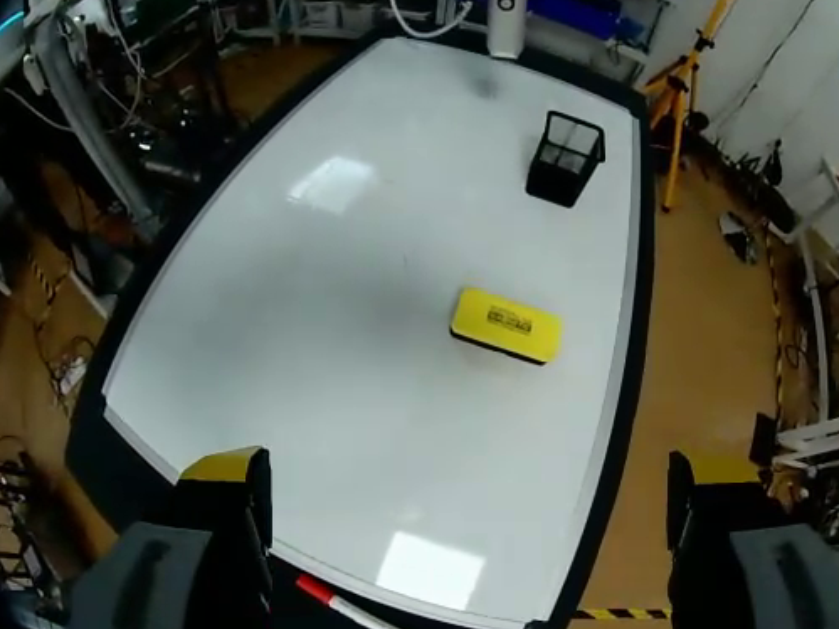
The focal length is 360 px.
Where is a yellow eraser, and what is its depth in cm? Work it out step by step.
Location: (488, 320)
Edges: (457, 309), (558, 344)
Size in the image = √((558 - 457)² + (344 - 309)²) = 107 px
Real size ≈ 10.8 cm
Distance from the camera = focal length · real size / size in the image = 360 · 10.8 / 107 = 36.3 cm
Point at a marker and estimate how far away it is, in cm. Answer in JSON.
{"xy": [305, 581], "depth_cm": 23.1}
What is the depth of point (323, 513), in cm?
27.0
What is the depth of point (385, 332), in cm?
35.6
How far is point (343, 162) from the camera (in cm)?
44.5
